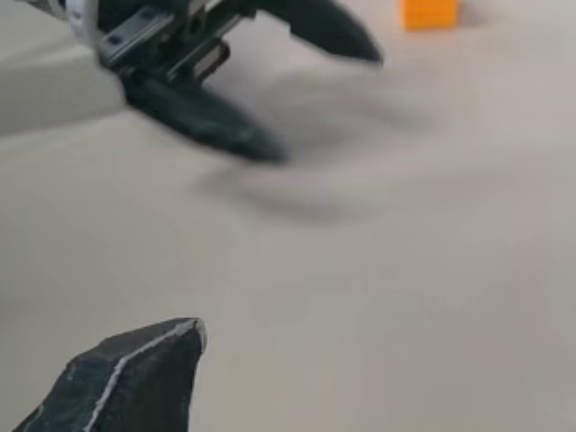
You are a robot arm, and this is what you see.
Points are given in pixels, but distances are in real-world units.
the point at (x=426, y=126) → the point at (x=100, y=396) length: 29.7 centimetres
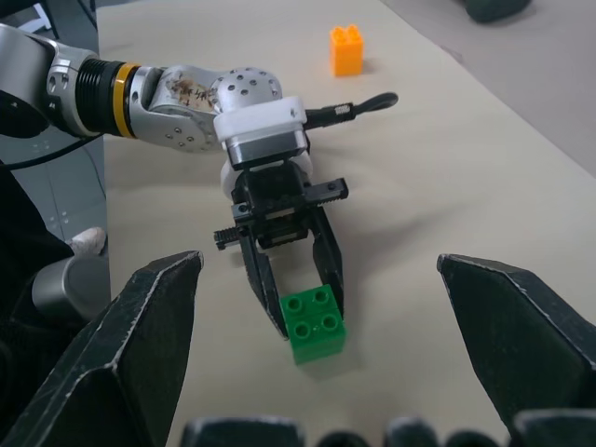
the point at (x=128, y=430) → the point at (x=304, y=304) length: 15.0 centimetres
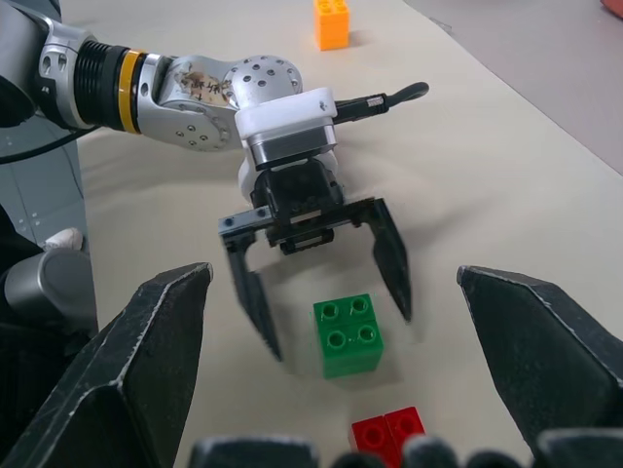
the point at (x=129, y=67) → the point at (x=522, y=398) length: 27.6 centimetres
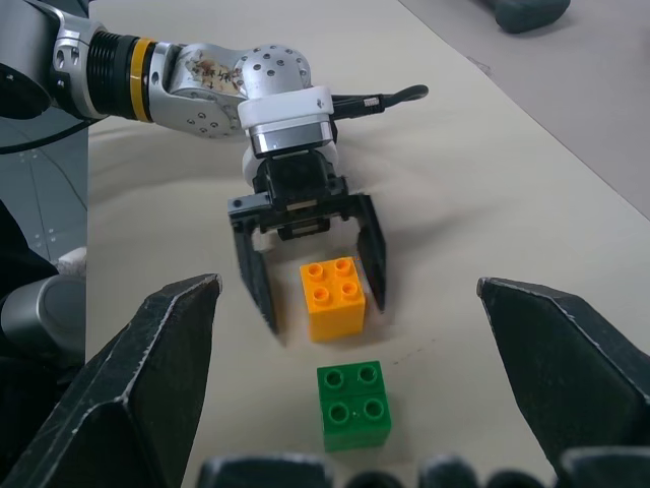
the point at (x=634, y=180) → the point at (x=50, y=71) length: 43.0 centimetres
